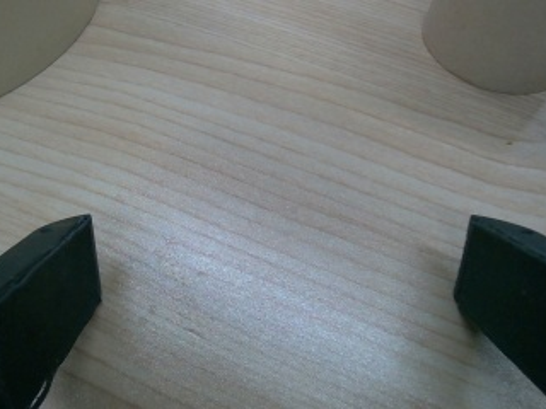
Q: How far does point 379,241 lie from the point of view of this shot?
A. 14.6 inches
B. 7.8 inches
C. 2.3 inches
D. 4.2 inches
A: D.
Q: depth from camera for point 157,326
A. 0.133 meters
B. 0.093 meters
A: B.
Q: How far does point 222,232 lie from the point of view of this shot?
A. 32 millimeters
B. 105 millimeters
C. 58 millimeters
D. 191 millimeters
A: B.
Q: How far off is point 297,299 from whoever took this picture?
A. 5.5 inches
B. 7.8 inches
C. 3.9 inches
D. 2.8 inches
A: C.
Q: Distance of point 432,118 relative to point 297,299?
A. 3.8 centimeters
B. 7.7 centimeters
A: B.
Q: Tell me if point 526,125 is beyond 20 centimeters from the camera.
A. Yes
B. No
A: B.
